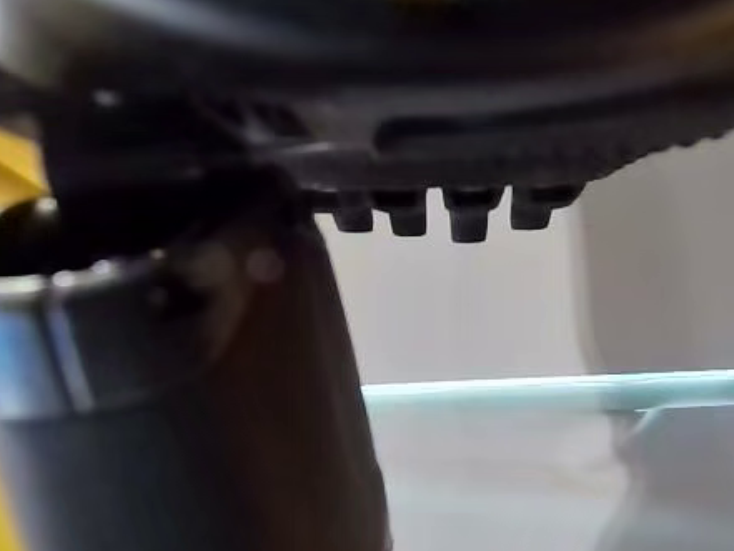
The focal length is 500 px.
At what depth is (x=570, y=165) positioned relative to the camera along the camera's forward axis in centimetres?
6.5

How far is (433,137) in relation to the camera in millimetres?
59

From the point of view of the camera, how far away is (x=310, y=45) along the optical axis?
5.0 cm

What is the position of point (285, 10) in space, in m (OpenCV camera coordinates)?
(-0.008, -0.027, 0.051)

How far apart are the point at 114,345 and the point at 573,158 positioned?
2.18 inches

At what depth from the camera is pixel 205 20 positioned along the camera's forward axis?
0.051 m

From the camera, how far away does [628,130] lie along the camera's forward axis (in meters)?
0.056

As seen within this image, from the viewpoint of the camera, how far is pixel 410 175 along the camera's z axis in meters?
0.073

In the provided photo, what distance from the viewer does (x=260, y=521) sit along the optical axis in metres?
0.054

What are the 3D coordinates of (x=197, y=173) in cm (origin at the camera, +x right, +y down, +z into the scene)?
(-1.8, -1.1, 5.4)

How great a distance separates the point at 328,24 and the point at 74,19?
2.4 cm

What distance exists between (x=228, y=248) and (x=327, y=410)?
2.3 centimetres

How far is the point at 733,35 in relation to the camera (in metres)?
0.046

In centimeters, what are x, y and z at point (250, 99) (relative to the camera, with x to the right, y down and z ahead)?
(-1.2, -1.9, 5.5)

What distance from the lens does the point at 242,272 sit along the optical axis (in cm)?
5.3

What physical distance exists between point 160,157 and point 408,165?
0.102 ft
